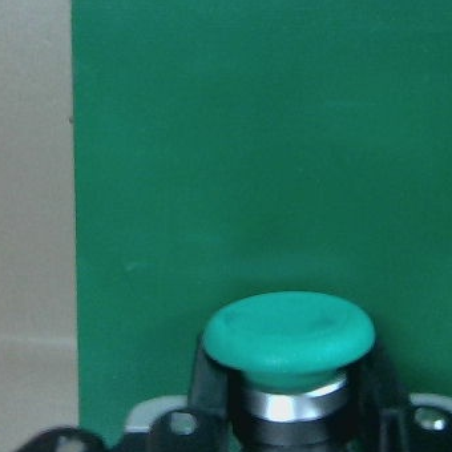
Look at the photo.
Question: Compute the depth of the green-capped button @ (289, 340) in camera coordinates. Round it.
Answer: about 6 inches

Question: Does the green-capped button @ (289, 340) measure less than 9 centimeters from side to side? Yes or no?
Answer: yes

